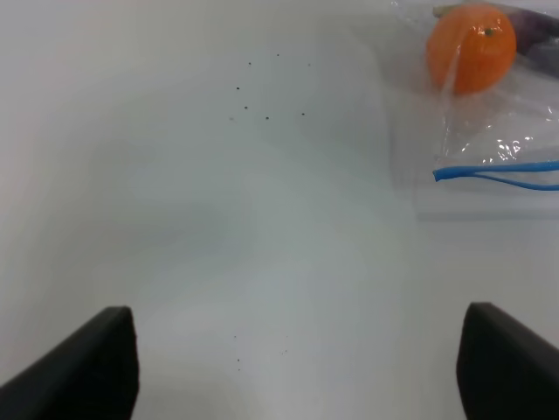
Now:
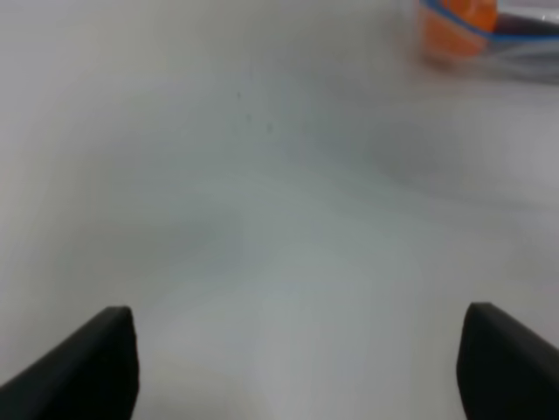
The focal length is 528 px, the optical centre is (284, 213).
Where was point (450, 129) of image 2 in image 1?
[449, 109]
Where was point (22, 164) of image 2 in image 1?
[3, 124]
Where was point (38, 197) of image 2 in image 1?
[20, 158]
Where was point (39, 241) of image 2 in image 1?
[19, 204]
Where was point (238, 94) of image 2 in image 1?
[233, 62]
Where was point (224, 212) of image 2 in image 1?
[213, 182]
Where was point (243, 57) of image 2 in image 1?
[239, 25]
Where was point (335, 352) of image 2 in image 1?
[323, 329]
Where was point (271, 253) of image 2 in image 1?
[261, 227]
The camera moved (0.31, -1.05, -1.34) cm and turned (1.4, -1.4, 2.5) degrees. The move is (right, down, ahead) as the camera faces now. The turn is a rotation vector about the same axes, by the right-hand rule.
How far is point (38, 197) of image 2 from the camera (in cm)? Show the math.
Same point in image 1: (20, 158)
Lens distortion: small
Corrected for the turn = (20, 158) rotated by (-1.4, 1.4, -2.5) degrees = (35, 183)
Parallax in y = 183 - 197 = -14 px
Pixels from centre = 183 - 213 = -30 px
Depth = (focal length * move down - pixels from centre * move ahead) / parallax = (528 * (-1.05) - (-30) * (-1.34)) / (-14) = (-554.4 - 40.2) / (-14) = -594.6 / (-14) = 42.5 cm
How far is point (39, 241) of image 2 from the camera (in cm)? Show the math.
Same point in image 1: (19, 204)
Lens distortion: small
Corrected for the turn = (19, 204) rotated by (-1.4, 1.4, -2.5) degrees = (35, 228)
Parallax in y = 228 - 241 = -13 px
Pixels from centre = 228 - 213 = 15 px
Depth = (focal length * move down - pixels from centre * move ahead) / parallax = (528 * (-1.05) - 15 * (-1.34)) / (-13) = (-554.4 - (-20.1)) / (-13) = -534.3 / (-13) = 41.1 cm
